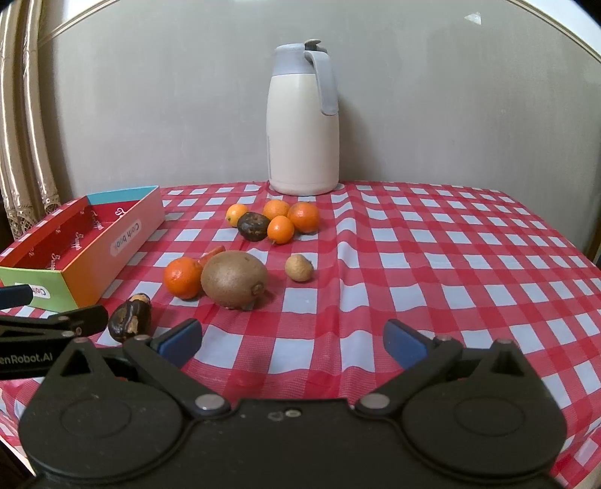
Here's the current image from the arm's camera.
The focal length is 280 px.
| distance from camera to pixel (81, 134) | 55.1 centimeters |
| pixel (142, 97) depth (from camera) | 51.0 centimeters |
| true distance pixel (417, 234) to the thermos jug seen at (302, 120) | 24.3 centimeters |
| greater camera distance (the thermos jug seen at (302, 120), pixel (211, 113)) | pixel (211, 113) |
